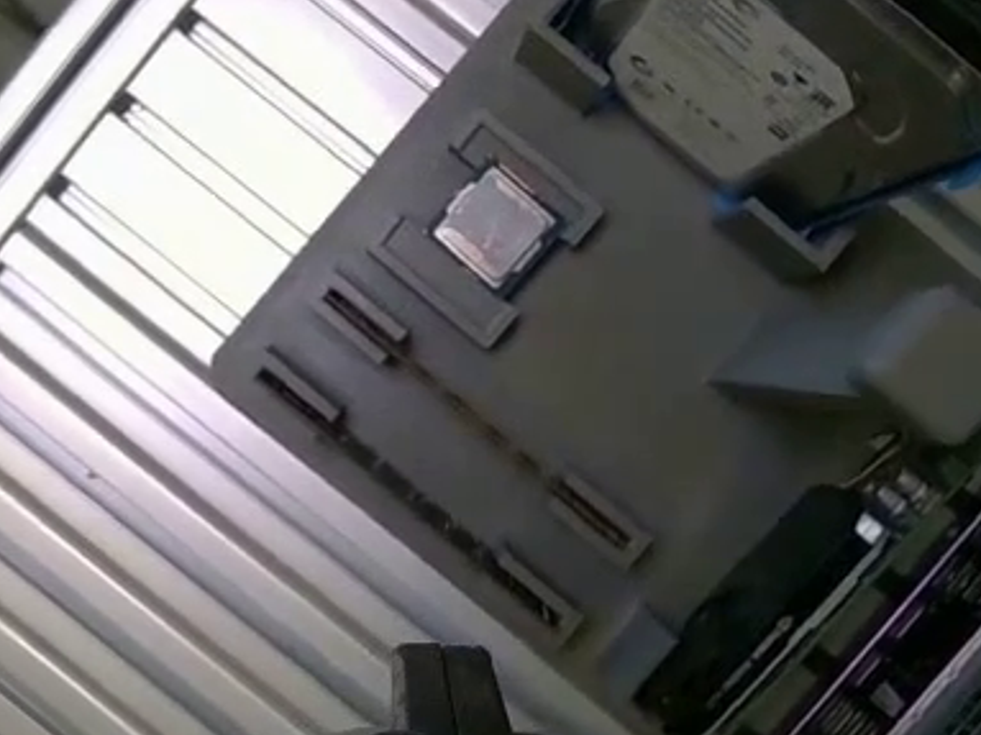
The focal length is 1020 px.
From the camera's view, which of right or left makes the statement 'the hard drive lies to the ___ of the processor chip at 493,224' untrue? Left.
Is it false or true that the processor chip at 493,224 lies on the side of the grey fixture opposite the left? False.
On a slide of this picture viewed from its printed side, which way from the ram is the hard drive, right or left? Right.
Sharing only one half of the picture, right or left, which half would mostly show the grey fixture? Right.
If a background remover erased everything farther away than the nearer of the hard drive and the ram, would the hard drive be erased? No.
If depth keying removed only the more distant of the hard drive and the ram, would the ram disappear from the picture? Yes.
